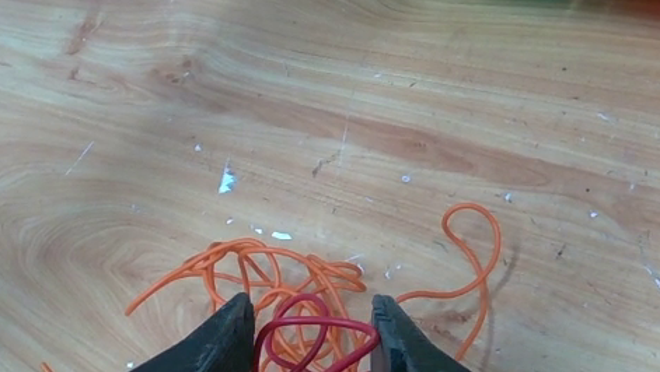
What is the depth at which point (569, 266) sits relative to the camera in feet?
0.640

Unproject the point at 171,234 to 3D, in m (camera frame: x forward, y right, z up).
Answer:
(0.262, -0.069, -0.021)

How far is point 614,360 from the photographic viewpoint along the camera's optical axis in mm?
176

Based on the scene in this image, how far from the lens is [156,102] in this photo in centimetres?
31.2

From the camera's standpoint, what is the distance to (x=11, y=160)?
12.99 inches

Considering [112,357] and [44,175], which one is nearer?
[112,357]

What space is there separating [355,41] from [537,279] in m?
0.142

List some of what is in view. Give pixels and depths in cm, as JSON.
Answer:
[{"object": "table", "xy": [28, 112], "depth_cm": 34.7}]

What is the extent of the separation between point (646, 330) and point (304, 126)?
156 mm

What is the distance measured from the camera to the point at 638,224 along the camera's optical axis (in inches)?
7.66

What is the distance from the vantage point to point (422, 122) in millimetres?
246

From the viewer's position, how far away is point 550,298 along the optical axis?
19.2 cm

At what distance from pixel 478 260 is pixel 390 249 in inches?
1.28

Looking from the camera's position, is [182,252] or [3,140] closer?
[182,252]

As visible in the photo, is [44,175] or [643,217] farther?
[44,175]

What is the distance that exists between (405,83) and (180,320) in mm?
136

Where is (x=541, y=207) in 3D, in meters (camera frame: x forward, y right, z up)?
(0.209, 0.074, -0.008)

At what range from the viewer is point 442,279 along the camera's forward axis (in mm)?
208
